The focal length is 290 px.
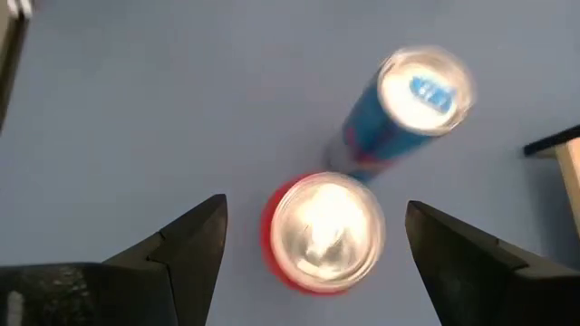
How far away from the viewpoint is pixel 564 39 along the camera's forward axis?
37.8cm

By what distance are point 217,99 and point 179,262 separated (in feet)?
0.87

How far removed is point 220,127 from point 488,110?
0.31m

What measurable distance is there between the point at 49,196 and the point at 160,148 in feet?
0.35

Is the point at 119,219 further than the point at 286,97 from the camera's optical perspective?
No

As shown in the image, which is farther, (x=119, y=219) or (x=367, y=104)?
(x=119, y=219)

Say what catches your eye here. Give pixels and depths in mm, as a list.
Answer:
- slim blue can (412, 100): 158 mm
- red strawberry can (319, 230): 145 mm

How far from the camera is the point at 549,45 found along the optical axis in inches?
14.70

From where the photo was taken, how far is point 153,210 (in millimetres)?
274

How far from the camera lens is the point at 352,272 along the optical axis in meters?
0.14

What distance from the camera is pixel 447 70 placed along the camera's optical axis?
0.16 metres

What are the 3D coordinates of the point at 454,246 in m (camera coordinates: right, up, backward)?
(0.044, -0.022, -0.079)

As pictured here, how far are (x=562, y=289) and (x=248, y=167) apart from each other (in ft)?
0.86

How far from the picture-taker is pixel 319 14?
359 mm

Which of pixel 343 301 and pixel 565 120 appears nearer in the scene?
pixel 343 301

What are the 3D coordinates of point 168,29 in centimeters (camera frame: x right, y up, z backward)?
(-14.0, 15.3, -33.1)

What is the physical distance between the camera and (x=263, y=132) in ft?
1.01

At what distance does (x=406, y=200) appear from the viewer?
0.30 meters
